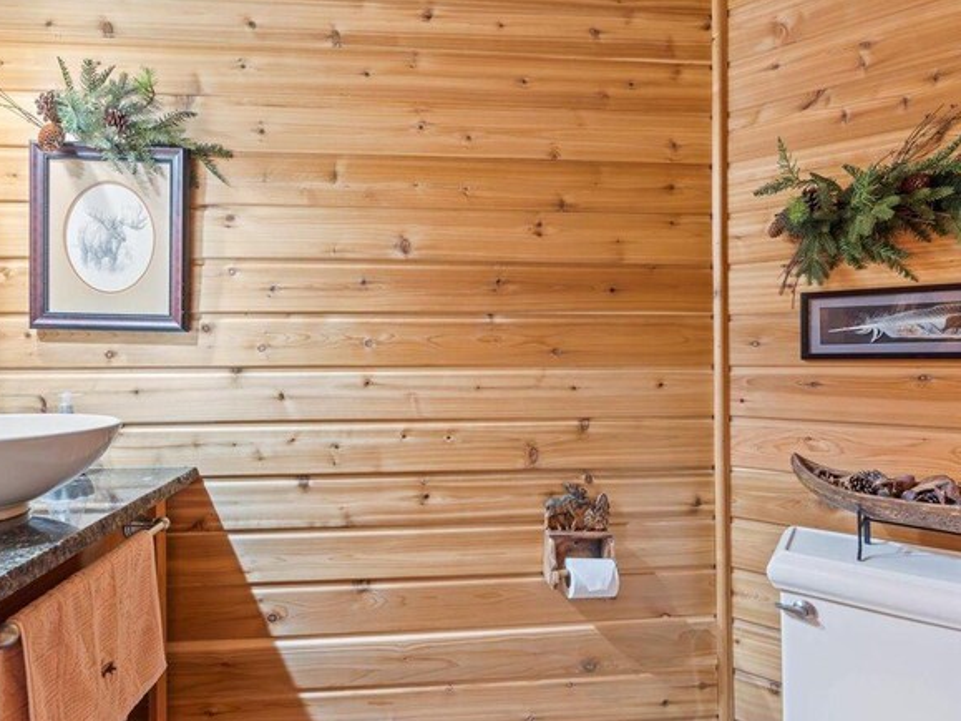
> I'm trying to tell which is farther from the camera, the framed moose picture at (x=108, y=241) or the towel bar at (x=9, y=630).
framed moose picture
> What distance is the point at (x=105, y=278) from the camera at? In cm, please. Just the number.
173.0
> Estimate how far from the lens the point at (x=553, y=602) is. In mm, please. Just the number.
1830
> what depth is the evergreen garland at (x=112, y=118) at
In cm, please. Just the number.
168.6
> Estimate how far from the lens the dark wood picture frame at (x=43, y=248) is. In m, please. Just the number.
1.711
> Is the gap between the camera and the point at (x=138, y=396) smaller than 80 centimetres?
no
